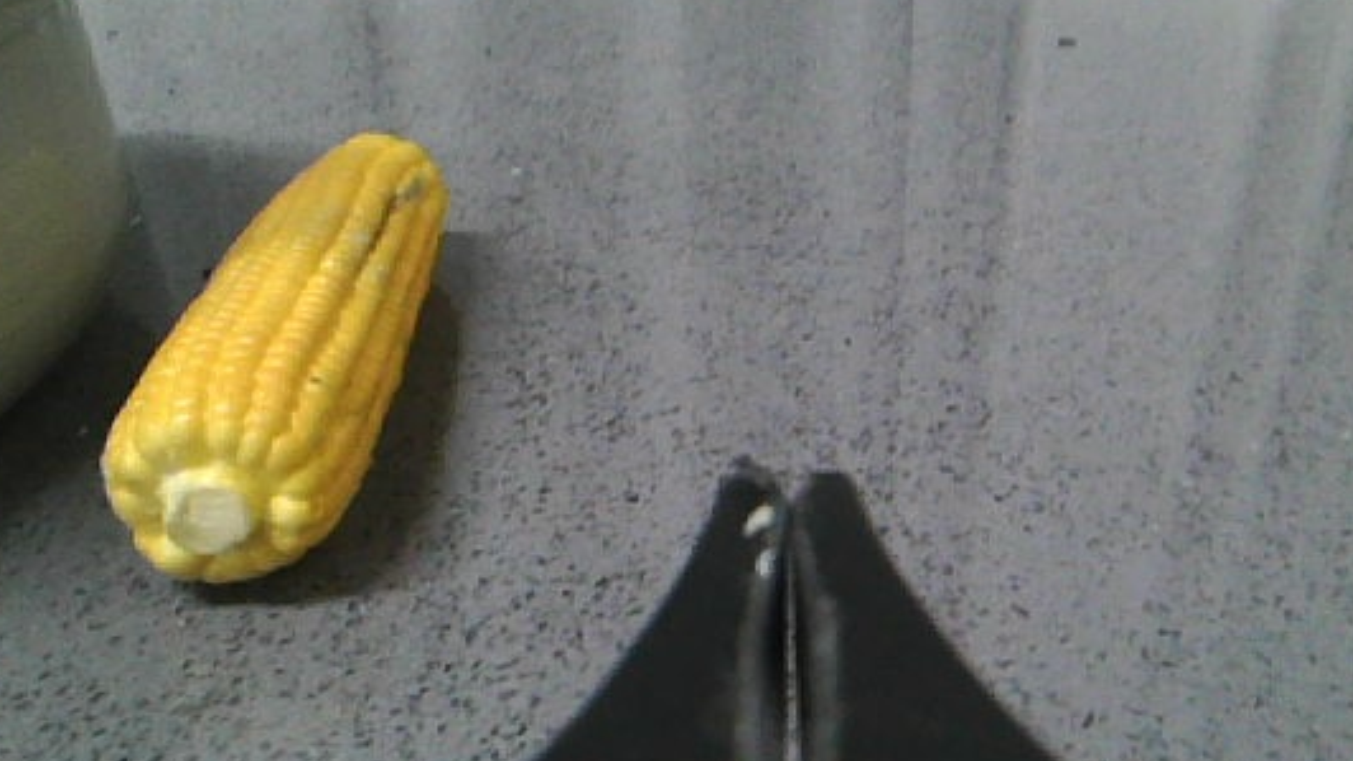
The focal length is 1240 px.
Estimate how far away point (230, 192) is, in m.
0.42
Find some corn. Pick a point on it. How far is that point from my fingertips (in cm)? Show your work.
Where the fingertips would meet: pixel (792, 561), depth ≈ 11.7 cm
Corn: pixel (247, 428), depth ≈ 23.7 cm
Ahead = object depth - fingertip depth = 23.7 - 11.7 = 12.0 cm
Right of the fingertips ≈ -10.2 cm
Down from the fingertips ≈ 0.7 cm
Distance = √(ahead² + right² + down²) = √(12.0² + (-10.2)² + 0.7²) = 15.8 cm
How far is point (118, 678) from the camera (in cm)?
23.8
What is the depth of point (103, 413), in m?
0.31
